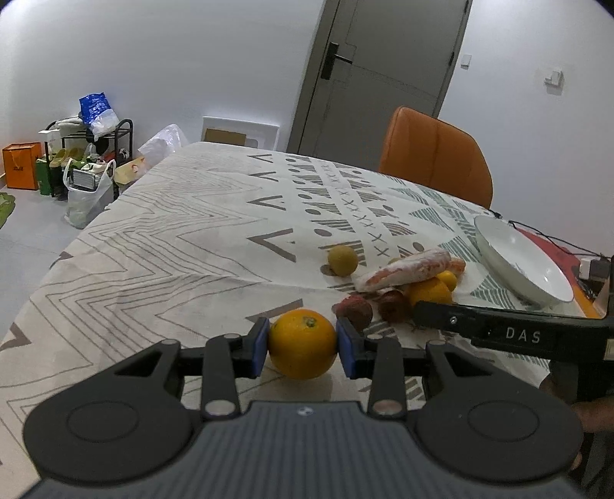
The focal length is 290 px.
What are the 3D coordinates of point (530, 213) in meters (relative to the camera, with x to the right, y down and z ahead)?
(0.945, -0.179, 0.911)

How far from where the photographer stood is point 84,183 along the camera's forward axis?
3.818 feet

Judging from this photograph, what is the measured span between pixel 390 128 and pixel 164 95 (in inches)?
54.21

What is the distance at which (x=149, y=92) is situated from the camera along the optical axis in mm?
1312

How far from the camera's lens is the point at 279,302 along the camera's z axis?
207 mm

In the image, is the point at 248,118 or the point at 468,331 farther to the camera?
the point at 248,118

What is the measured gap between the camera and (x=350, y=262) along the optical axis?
0.805ft

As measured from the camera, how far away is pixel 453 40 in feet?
4.088

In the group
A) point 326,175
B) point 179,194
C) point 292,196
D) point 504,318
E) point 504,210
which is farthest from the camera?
point 504,210

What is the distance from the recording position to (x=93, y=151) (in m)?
1.292

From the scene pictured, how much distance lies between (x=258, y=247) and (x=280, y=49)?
5.080 feet

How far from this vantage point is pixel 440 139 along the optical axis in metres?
0.793

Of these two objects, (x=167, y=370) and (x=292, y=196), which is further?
(x=292, y=196)

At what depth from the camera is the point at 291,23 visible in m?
1.190

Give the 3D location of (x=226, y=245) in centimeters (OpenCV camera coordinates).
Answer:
(-6.7, -1.0, 23.9)

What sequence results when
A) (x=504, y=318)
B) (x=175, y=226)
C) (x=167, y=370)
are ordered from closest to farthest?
1. (x=167, y=370)
2. (x=504, y=318)
3. (x=175, y=226)

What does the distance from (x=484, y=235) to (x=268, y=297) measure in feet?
1.190

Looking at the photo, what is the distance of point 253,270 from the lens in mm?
225

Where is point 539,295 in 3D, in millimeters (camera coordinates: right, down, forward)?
(295, 49, 265)

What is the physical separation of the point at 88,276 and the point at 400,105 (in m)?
1.816

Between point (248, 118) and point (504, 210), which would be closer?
point (504, 210)

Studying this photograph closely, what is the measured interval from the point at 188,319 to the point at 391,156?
26.69 inches

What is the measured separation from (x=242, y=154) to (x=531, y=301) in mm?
497
